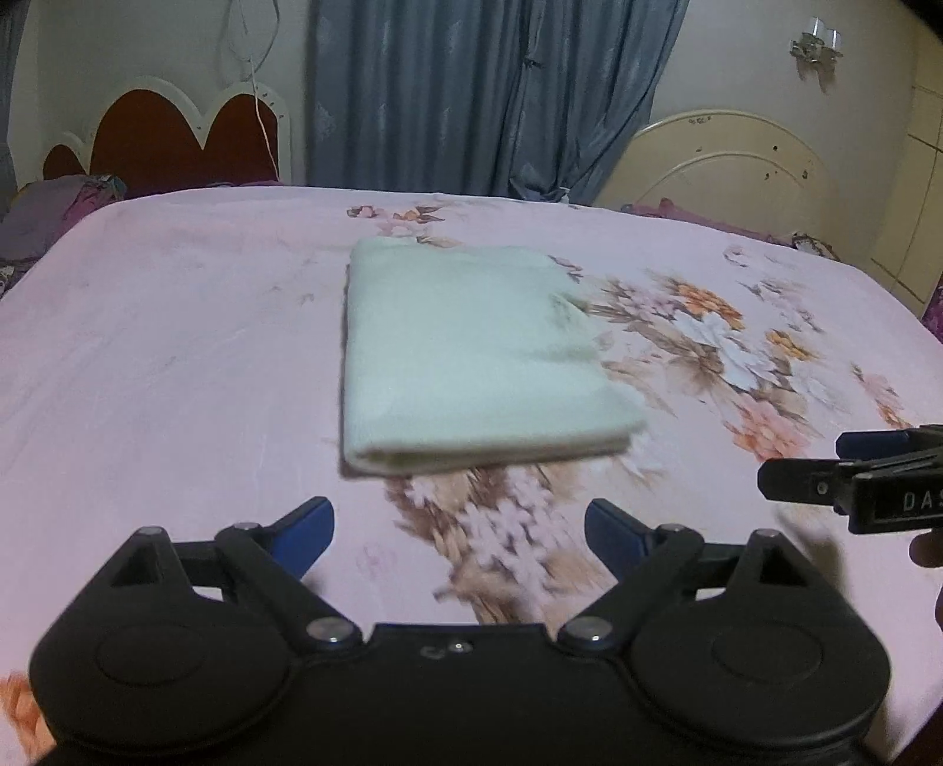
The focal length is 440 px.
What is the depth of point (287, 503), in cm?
21.5
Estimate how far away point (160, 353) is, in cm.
28.9
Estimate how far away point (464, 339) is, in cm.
29.8
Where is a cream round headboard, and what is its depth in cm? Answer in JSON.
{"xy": [735, 168], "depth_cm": 151.2}
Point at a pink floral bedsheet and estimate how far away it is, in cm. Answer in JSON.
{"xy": [168, 389], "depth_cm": 26.3}
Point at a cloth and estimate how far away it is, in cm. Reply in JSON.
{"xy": [472, 360], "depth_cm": 28.5}
